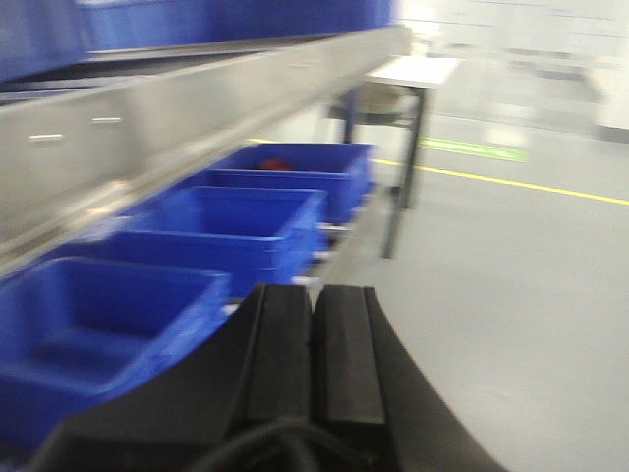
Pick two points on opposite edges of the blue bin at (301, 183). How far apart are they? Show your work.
Physical span ≈ 60.9 cm
Endpoints: (190, 183), (370, 183)
Span in pixels = 370 − 190 = 180 px
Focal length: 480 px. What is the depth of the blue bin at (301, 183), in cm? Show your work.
Distance = focal length × physical span / span in pixels = 480 × 60.9 / 180 = 162.4 cm
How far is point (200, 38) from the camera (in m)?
1.431
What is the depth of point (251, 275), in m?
1.122
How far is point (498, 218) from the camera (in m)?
2.522
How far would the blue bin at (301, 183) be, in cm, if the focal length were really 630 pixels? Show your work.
Distance = focal length × physical span / span in pixels = 630 × 60.9 / 180 = 213.2 cm
